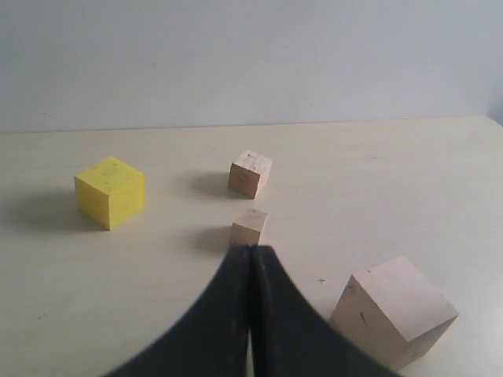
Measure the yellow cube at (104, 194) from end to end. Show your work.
True size ≈ 8.9 cm
Edge pixels: (81, 210), (138, 171)
Size in the image = √((138 − 81)² + (210 − 171)²) = 69 px
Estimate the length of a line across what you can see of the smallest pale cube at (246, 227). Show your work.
True size ≈ 3.9 cm
Edge pixels: (232, 223), (262, 232)
Size in the image = √((262 − 232)² + (232 − 223)²) = 31 px
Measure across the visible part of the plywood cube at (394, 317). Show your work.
True size ≈ 11.4 cm
Edge pixels: (352, 275), (428, 350)
Size in the image = √((428 − 352)² + (350 − 275)²) = 107 px
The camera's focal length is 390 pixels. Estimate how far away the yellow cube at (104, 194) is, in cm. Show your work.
Distance = focal length × true size / size in the image = 390 × 8.9 / 69 = 50.3 cm
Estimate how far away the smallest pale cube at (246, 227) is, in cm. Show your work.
Distance = focal length × true size / size in the image = 390 × 3.9 / 31 = 49.1 cm
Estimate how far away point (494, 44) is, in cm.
86.0
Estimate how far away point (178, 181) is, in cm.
59.9
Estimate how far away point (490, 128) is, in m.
0.963
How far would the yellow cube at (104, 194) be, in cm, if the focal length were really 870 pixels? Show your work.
Distance = focal length × true size / size in the image = 870 × 8.9 / 69 = 112.2 cm
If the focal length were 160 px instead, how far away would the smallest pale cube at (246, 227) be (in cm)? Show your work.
Distance = focal length × true size / size in the image = 160 × 3.9 / 31 = 20.1 cm
